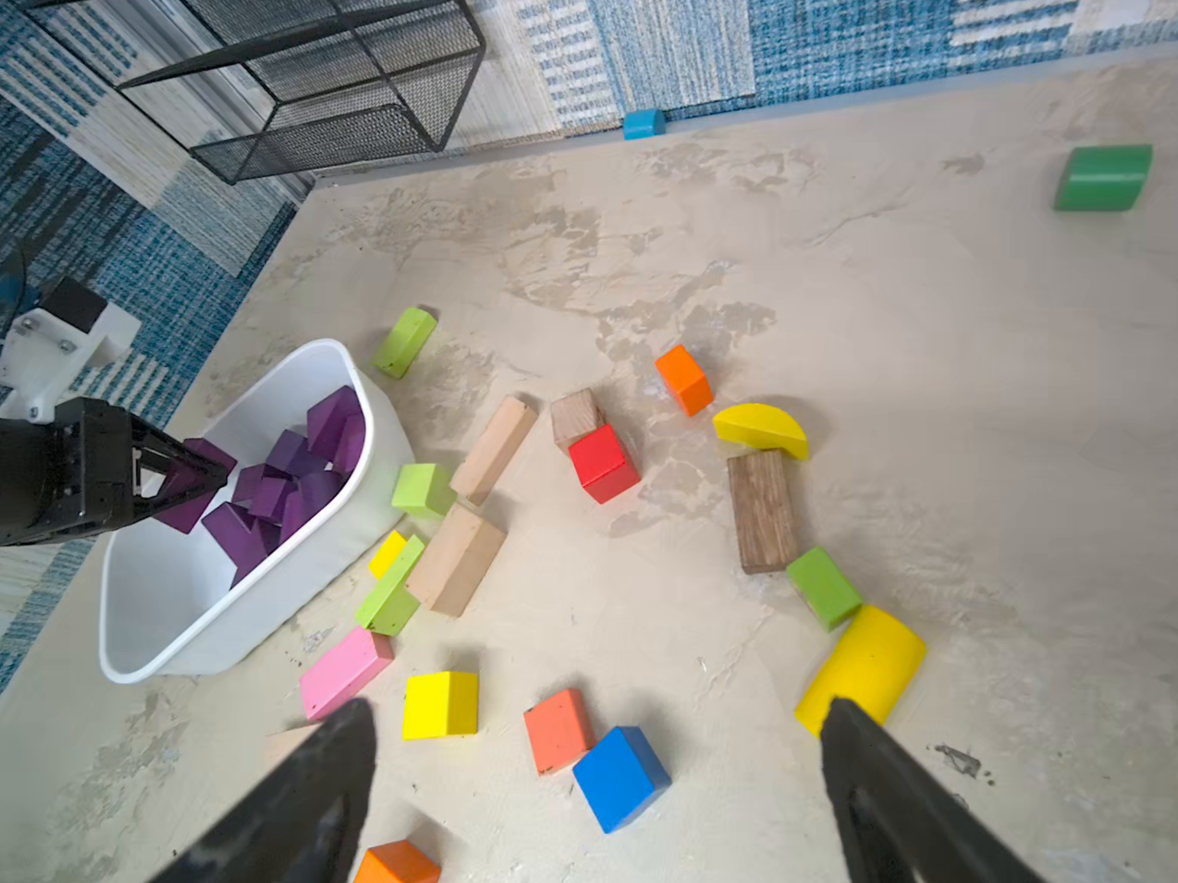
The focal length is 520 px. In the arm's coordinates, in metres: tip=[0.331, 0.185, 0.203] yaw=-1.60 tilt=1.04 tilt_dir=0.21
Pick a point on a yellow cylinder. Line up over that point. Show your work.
Yellow cylinder: pixel (862, 668)
Where the gripper would land: (750, 760)
Error right in the picture ≈ 0.056 m
Error up in the picture ≈ 0.031 m
Picture right, in the arm's axes = (cos(yaw), sin(yaw)) = (cos(-1.60), sin(-1.60)) = (-0.029, -1.000)
Picture up, in the arm's axes = (-sin(yaw), cos(yaw)) = (1.000, -0.029)
Move = error right × picture right + error up × picture up = 0.056 × (-0.029, -1.000) + 0.031 × (1.000, -0.029) = (0.029, -0.057) m
Target = tip + move = (0.331, 0.185) + (0.029, -0.057) = (0.360, 0.128) m
Length of the move = √(0.029² + (-0.057)²) = 0.064 m
Lined up to begin with (within 0.02 m)? 0.064 ≥ 0.02, so no
